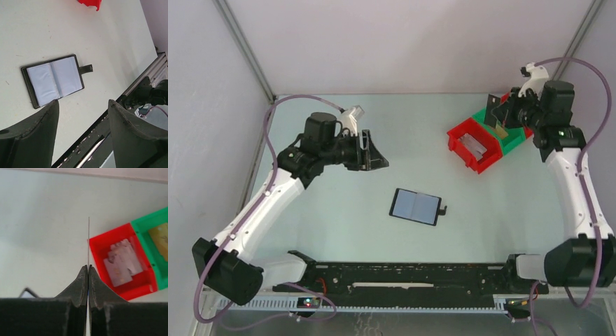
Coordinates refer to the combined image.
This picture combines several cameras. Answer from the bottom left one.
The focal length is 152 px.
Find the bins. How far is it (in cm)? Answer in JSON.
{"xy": [144, 254], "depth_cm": 35.4}
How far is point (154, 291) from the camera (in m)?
0.369
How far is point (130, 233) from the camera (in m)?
0.401
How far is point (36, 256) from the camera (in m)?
0.515
